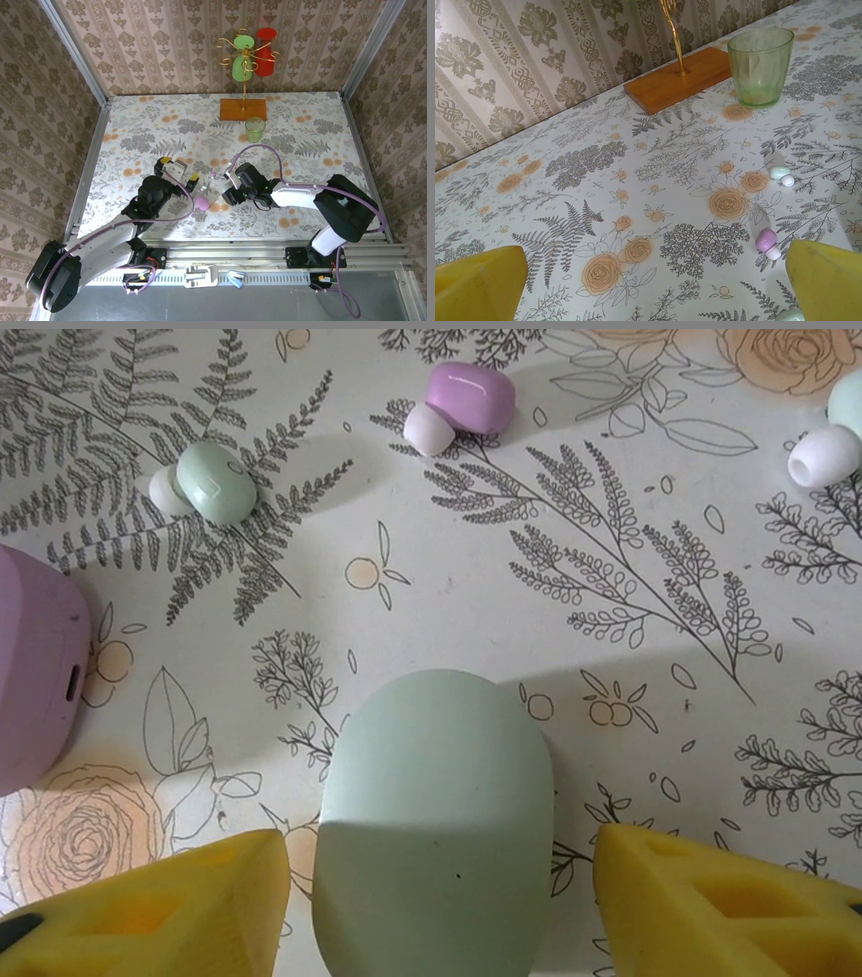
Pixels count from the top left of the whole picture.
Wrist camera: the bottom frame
Operator: Must the end effector translate rightward to align with the purple case located at 33,666?
Robot: no
Operator: What is the Euclidean distance from the gripper fingertips to the pale green charging case located at 437,828? Measure in centimetres.
Robot: approximately 1.3 cm
Operator: Please report the up or down distance, in the wrist camera image, between the gripper's pointing line and the purple case located at 33,666. Measure in centimetres.
Robot: up: 2.1 cm
